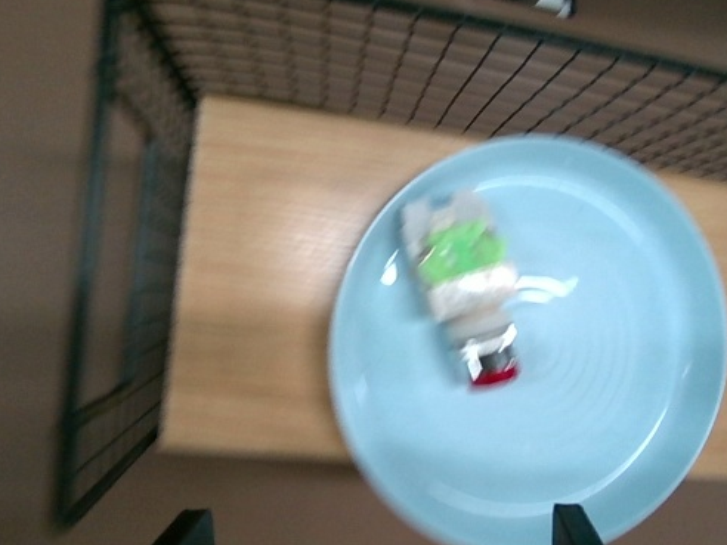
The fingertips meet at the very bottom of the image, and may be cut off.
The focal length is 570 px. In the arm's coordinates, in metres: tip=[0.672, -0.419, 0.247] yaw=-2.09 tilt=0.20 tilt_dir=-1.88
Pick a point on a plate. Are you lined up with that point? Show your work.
Plate: at (600, 426)
Going straight down, the gripper lands at: (361, 441)
Error right in the image ~ 0.119 m
Error up in the image ~ -0.005 m, ignoring height (the point only appears above the landing spot because of the viewpoint)
Image right, in the arm's axes = (cos(yaw), sin(yaw)) = (cos(-2.09), sin(-2.09)) = (-0.496, -0.868)
Image up, in the arm's axes = (-sin(yaw), cos(yaw)) = (0.868, -0.496)
Move = error right * image right + error up * image up = 0.119 * (-0.496, -0.868) + (-0.005) * (0.868, -0.496) = (-0.063, -0.101) m
Target = tip + move = (0.672, -0.419) + (-0.063, -0.101) = (0.609, -0.520) m
Distance to move = sqrt((-0.063)**2 + (-0.101)**2) = 0.119 m
Lined up (within 0.02 m)? 0.119 >= 0.02, so no
